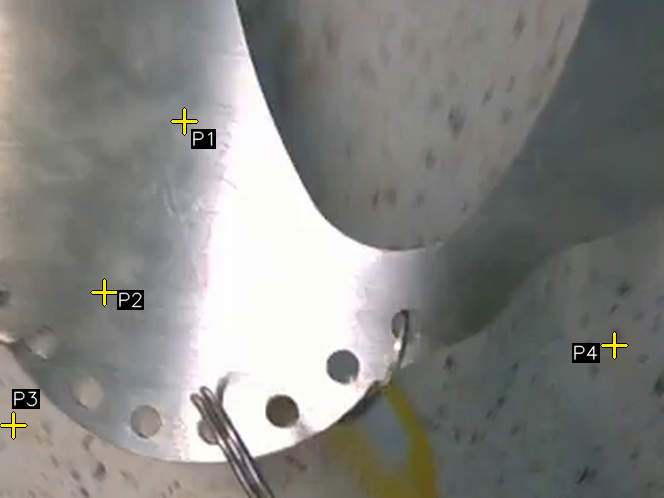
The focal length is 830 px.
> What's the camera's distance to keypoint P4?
16.7 centimeters
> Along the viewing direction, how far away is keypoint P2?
13.9 centimeters
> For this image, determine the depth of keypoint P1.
13.8 centimeters
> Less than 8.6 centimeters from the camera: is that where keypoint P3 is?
no
